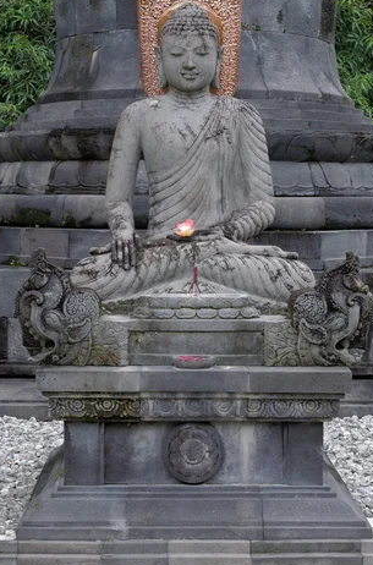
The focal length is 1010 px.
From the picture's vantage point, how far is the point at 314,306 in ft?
18.9

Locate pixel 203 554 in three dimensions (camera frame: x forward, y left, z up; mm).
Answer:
(5529, -93, -1473)

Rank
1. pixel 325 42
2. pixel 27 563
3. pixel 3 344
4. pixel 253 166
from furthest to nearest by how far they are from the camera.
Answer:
pixel 325 42, pixel 3 344, pixel 253 166, pixel 27 563

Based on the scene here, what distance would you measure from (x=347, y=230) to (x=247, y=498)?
4.19m

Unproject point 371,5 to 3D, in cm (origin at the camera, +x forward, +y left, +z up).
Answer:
(1527, -281, 421)

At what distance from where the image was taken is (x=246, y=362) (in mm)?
5858

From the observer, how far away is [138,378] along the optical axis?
18.6ft

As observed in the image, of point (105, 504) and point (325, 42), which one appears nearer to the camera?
point (105, 504)

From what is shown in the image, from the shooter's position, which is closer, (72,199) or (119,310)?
(119,310)

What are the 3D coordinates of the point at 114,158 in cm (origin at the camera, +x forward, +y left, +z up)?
(650, 46, 80)

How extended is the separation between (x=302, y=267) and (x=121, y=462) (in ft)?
5.31

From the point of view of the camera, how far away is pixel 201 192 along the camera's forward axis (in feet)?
21.0

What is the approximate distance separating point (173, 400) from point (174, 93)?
6.66 ft

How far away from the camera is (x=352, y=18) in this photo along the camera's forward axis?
1499 cm

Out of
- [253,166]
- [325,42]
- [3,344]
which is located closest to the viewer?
[253,166]

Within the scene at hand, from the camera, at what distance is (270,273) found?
614 centimetres

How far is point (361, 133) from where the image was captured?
32.2ft

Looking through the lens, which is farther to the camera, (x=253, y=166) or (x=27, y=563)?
(x=253, y=166)

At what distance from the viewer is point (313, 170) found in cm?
954

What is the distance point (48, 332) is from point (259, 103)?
15.2ft

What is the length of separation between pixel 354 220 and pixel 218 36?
3498 millimetres

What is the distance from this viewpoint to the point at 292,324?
5.83 metres

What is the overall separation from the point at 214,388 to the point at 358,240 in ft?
13.6
